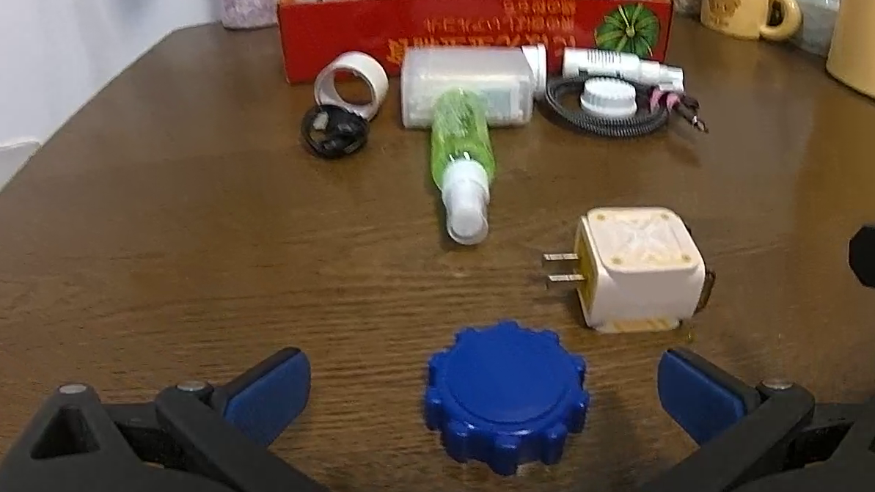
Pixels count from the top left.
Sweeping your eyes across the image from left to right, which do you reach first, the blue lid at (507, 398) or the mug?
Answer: The blue lid
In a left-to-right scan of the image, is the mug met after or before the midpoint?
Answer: After
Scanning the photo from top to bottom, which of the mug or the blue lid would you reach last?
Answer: The blue lid
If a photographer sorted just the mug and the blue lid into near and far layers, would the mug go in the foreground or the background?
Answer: The background
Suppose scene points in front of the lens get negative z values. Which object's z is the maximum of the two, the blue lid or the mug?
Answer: The blue lid
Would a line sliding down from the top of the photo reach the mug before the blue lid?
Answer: Yes
